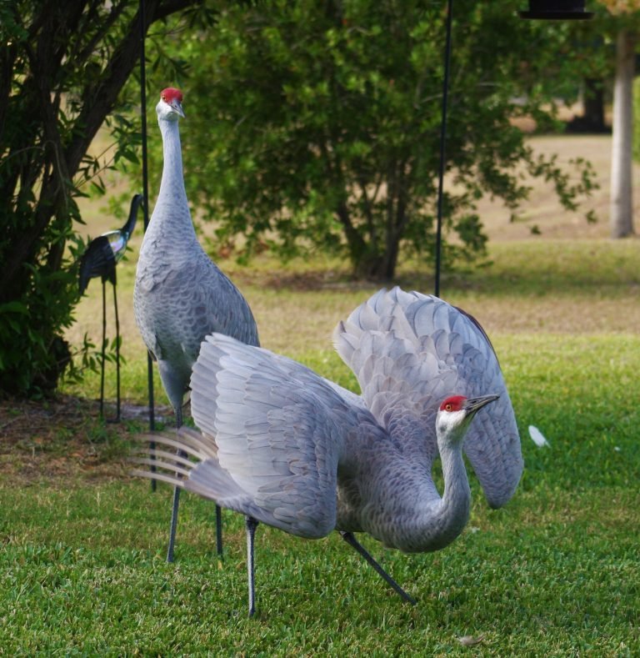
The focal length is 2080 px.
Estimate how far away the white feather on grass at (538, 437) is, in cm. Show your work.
Edge pixels: (528, 425), (545, 446)
Actual size ≈ 17.4 cm
Size in the image = √((545 - 528)² + (446 - 425)²) = 27 px
Distance = focal length · actual size / size in the image = 2080 · 17.4 / 27 = 1340.4 cm
